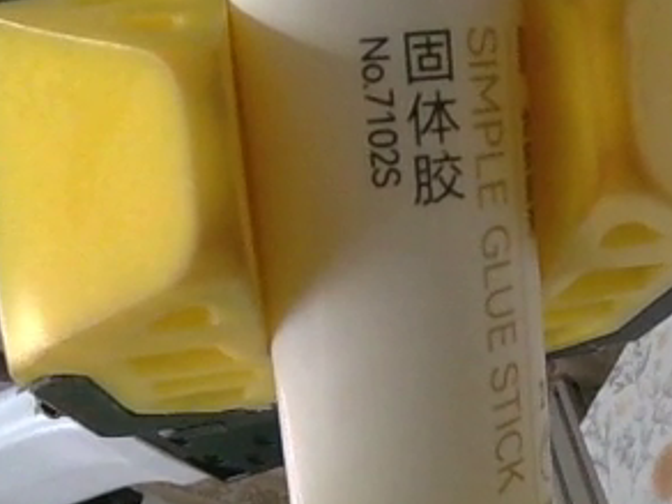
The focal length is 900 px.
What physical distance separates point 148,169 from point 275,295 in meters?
0.017

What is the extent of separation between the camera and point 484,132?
0.069 metres

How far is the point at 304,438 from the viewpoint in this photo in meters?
0.079

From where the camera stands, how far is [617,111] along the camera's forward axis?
0.063m

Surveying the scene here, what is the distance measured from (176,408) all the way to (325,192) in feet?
0.139

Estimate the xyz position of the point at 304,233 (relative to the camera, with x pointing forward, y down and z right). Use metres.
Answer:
(0.071, -0.001, -0.002)

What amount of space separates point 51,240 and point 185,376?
0.070 feet

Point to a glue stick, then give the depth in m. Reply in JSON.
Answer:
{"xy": [387, 261], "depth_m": 0.070}

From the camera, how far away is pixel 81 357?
7.8cm

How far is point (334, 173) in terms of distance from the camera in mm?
69

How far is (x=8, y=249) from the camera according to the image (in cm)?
7.9

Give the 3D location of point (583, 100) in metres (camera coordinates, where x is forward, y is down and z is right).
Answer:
(0.064, -0.011, 0.018)

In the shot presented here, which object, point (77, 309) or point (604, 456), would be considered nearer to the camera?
point (77, 309)

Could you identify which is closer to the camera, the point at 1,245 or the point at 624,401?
the point at 1,245

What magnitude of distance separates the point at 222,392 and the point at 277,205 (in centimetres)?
3.1

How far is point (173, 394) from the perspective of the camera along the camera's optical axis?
9.4 centimetres

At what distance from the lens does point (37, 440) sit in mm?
326
